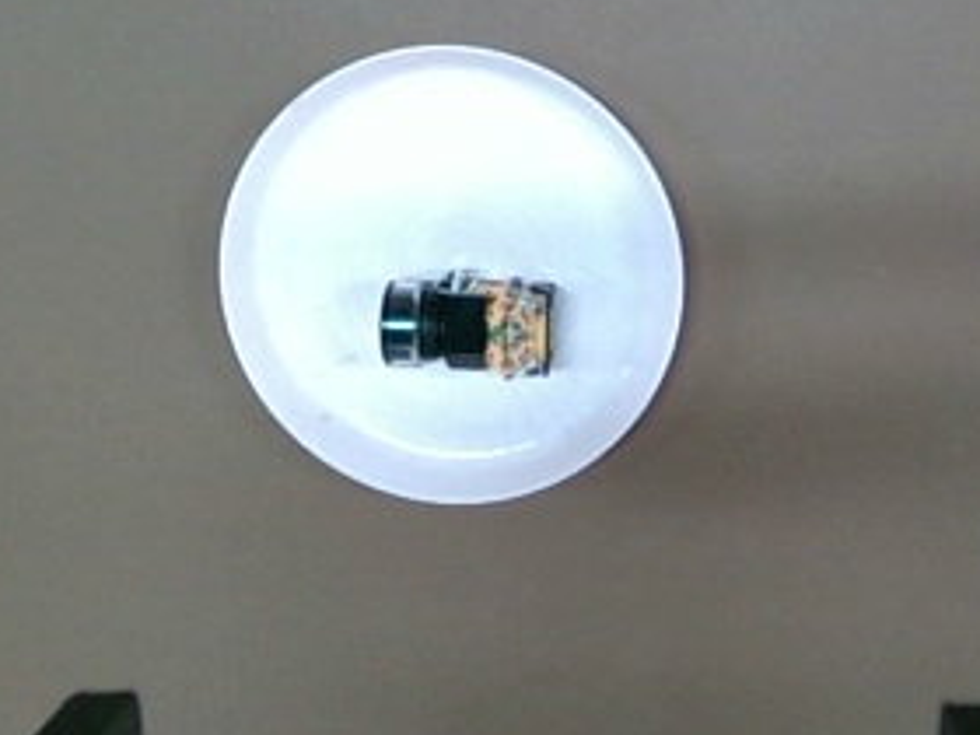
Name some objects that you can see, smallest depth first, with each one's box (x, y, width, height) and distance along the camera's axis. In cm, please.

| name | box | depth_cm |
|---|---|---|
| small black-capped bottle | [378, 270, 178, 108] | 52.1 |
| white round plate | [220, 46, 466, 458] | 53.7 |

